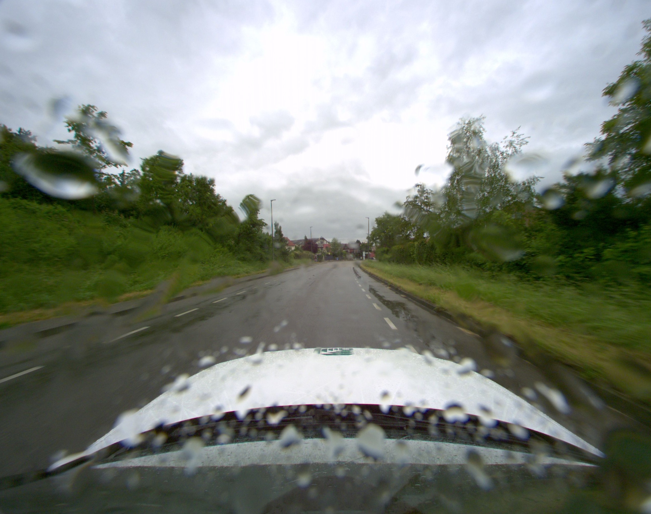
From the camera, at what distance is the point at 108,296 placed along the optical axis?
8.61 m

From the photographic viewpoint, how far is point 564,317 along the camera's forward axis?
4.16m

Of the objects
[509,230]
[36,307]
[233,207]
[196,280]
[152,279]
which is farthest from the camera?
[233,207]

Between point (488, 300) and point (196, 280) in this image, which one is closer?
point (488, 300)

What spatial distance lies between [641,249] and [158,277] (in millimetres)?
16966

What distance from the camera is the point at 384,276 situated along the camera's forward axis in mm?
15701

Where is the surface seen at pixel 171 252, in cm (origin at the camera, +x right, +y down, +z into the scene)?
(-983, -16, 1514)

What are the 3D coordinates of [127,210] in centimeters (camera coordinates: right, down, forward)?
(-1875, -412, 2260)

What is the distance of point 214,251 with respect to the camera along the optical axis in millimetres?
22611

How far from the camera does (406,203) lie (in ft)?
113

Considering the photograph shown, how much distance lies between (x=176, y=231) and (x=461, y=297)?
23.9 meters

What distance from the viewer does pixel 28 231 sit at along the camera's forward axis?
9.31 m

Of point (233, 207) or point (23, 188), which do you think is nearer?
point (23, 188)

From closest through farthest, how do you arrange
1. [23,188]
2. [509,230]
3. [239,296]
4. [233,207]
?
[239,296] < [509,230] < [23,188] < [233,207]

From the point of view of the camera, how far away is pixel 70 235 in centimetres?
1191

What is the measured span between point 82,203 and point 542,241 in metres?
28.3

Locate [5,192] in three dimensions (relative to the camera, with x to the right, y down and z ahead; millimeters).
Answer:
(-19649, -3801, 14770)

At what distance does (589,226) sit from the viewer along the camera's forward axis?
7.17m

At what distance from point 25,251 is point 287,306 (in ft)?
31.1

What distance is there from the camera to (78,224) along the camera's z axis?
1366 centimetres

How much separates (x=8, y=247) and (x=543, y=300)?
51.6 ft

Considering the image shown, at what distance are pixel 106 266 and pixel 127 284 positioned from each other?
5.77ft
